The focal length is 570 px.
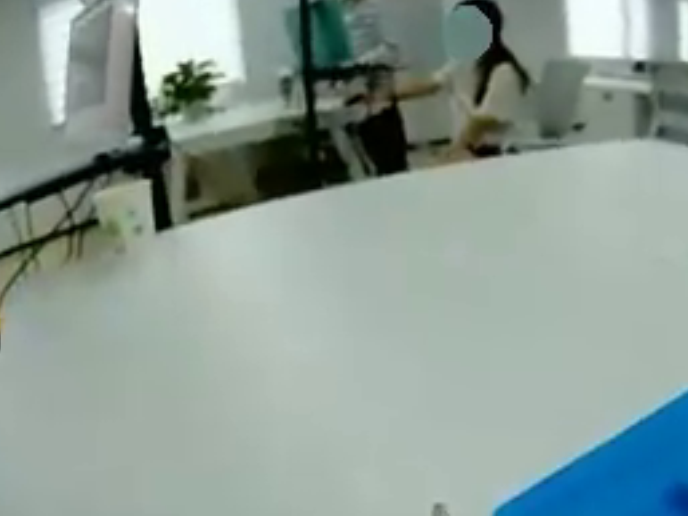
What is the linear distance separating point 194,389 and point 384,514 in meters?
0.162

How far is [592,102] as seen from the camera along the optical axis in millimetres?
2984

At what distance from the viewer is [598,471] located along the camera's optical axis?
161 millimetres

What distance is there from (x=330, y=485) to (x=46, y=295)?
443mm

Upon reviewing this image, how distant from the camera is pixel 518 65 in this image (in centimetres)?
206.6

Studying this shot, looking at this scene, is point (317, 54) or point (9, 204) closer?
point (9, 204)

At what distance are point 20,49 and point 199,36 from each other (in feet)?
4.642

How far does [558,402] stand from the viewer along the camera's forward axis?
27.2cm

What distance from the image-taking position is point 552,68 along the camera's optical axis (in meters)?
2.227

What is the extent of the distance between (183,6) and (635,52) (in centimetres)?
421.5

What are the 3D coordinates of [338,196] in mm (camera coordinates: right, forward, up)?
(-8, 742, 81)

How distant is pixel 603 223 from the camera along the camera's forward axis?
1.758ft

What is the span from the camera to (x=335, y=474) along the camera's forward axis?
0.246 meters

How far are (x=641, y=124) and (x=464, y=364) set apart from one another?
2.966m

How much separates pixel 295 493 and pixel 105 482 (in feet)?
0.345

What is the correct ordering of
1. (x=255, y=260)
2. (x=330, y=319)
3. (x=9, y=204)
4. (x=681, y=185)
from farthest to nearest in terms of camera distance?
(x=681, y=185), (x=9, y=204), (x=255, y=260), (x=330, y=319)

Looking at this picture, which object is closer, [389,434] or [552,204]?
[389,434]

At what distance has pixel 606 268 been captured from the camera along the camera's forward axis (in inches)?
16.80

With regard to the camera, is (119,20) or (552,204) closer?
(552,204)

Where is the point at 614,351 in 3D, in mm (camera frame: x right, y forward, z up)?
(162, 311, -54)

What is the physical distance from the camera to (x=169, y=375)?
0.351 metres

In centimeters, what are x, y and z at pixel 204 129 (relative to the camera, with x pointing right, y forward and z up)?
(-55.5, 215.8, 51.2)

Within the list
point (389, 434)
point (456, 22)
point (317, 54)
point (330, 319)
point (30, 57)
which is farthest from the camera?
point (30, 57)
